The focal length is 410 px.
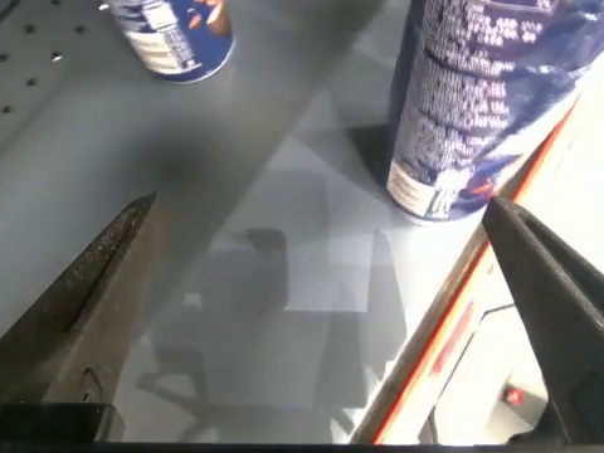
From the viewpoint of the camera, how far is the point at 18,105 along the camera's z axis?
0.266 metres

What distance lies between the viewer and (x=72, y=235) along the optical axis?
24.6 centimetres

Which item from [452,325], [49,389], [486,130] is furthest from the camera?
[452,325]

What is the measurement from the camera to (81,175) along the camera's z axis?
259 millimetres

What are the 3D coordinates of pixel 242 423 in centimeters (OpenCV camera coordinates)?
(-3.0, 9.8, 20.3)

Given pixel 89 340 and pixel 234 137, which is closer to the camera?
pixel 89 340

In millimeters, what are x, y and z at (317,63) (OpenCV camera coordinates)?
(10, -105, 268)

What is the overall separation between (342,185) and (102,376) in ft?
0.577

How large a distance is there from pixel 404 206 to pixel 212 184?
11.2 centimetres

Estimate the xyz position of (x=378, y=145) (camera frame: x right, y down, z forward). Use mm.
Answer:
(45, -48, 244)

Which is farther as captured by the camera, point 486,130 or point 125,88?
point 125,88

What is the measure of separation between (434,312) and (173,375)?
14.0 cm

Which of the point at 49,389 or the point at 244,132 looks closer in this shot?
the point at 49,389

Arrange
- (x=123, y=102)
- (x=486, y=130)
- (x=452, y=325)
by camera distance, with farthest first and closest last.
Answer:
(x=123, y=102) > (x=452, y=325) > (x=486, y=130)

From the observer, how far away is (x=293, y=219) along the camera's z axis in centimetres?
23.5

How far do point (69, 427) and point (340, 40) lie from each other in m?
0.268

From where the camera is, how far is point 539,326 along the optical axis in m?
0.097

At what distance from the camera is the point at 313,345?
0.211 metres

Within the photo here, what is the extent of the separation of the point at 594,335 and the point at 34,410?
0.328 feet

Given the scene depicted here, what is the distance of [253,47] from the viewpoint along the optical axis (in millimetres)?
276

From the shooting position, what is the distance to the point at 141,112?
269 mm

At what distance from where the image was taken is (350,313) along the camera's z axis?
21.5 centimetres

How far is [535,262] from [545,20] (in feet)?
0.200
